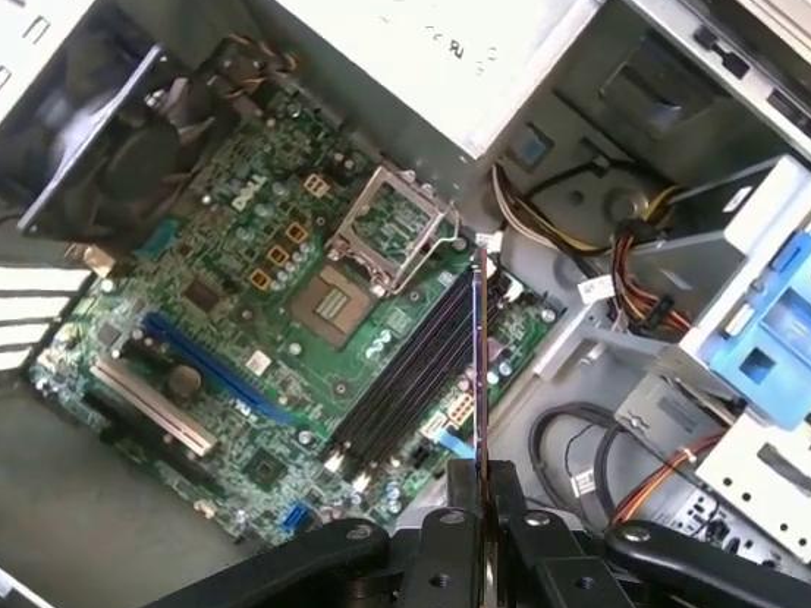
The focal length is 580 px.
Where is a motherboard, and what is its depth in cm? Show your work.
Location: (272, 356)
Edges: (183, 497), (419, 187)
Size in the image = √((419 − 183)² + (497 − 187)²) = 390 px
Physical size ≈ 24.6 cm
Distance from the camera = focal length × physical size ÷ size in the image = 580 × 24.6 ÷ 390 = 36.6 cm
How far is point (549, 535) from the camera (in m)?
0.113
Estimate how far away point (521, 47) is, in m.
0.218
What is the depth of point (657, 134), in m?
0.223
